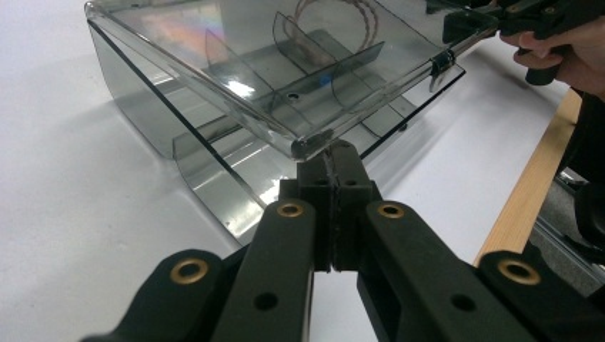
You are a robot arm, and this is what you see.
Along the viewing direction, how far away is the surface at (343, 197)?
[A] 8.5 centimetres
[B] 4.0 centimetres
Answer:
[A]
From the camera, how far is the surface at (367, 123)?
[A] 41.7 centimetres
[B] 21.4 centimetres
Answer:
[B]
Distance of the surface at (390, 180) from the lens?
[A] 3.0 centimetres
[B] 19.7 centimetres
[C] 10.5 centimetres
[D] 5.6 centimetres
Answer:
[B]
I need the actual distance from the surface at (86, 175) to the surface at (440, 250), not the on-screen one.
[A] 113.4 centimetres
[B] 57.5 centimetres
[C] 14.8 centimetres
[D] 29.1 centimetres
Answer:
[C]
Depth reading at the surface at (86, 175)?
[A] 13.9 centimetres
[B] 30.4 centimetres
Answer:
[A]
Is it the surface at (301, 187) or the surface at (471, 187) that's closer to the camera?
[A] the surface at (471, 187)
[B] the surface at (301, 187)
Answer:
[B]
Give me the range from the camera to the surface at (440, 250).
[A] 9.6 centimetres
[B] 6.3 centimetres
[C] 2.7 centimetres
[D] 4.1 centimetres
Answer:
[B]
